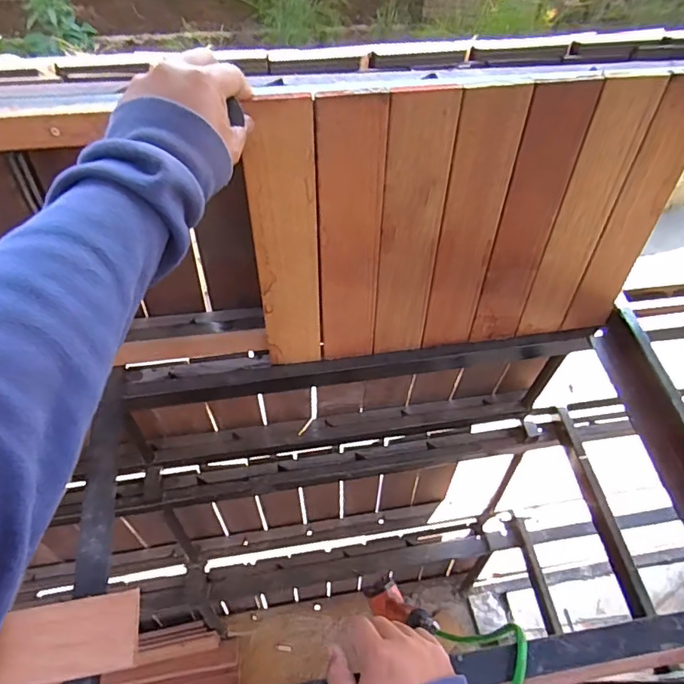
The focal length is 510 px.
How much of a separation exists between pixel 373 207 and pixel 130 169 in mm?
264

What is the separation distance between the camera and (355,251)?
55.2 centimetres

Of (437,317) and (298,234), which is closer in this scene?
(298,234)

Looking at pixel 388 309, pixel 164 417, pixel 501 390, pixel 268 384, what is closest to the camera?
pixel 388 309

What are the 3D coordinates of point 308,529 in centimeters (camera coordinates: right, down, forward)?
(-7.0, 39.5, 106.6)

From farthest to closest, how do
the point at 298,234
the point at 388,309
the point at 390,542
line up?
the point at 390,542
the point at 388,309
the point at 298,234

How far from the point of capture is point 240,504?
103.6 centimetres

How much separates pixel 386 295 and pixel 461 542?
728 mm

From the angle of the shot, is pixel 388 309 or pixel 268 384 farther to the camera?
pixel 268 384

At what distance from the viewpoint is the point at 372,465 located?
0.854 metres

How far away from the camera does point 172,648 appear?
44.04 inches

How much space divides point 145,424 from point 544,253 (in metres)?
0.637

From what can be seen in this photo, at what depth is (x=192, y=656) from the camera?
1.120 meters

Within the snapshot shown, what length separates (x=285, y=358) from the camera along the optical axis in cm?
65.8

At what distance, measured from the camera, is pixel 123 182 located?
30.7cm

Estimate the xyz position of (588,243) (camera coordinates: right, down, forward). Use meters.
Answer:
(0.298, -0.118, 0.611)

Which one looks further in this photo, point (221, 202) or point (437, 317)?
point (437, 317)

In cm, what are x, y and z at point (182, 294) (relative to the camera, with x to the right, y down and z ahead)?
(-20.6, -6.1, 65.3)

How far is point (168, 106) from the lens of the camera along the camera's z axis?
1.095 feet

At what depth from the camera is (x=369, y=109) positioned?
44.7 cm

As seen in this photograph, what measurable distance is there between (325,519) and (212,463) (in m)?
0.346

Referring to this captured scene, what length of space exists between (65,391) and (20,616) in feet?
1.208

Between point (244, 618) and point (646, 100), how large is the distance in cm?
128.3
